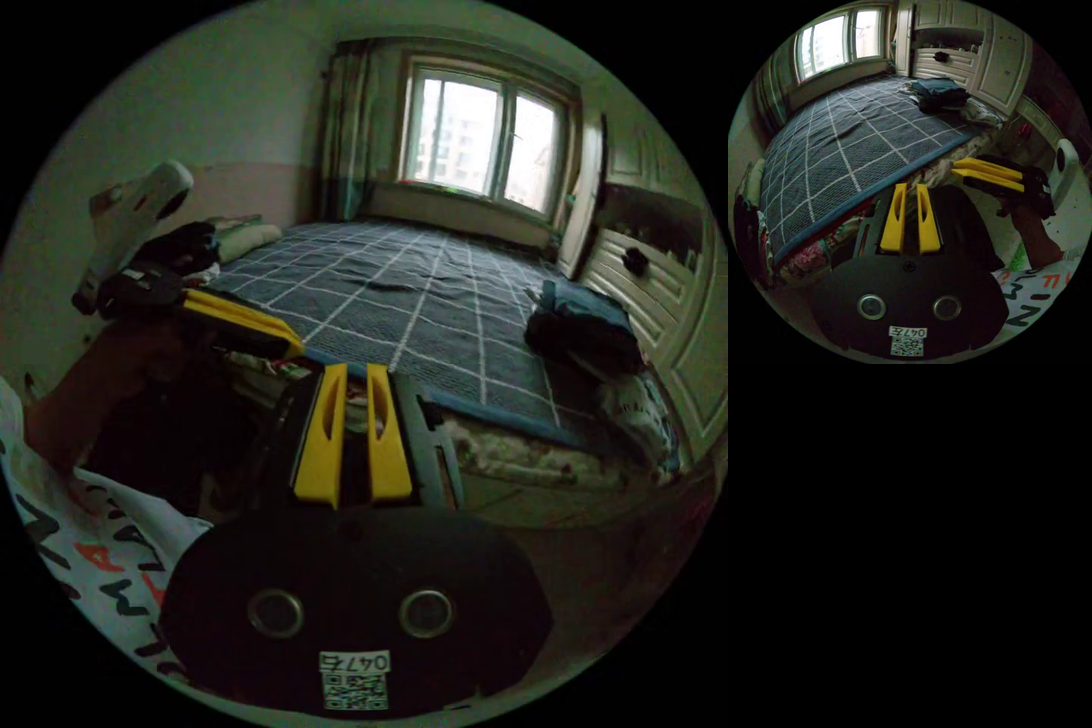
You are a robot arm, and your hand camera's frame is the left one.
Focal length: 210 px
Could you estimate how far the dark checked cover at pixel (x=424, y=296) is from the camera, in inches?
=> Approx. 29.3 in
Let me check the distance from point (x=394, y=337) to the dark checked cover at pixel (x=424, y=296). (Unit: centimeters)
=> Approx. 31.7 cm
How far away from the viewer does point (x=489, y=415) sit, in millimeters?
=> Approx. 380 mm
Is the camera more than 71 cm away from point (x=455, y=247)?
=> Yes
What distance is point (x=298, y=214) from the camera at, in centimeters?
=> Approx. 182.7 cm
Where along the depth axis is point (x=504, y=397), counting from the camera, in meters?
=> Approx. 0.422 m
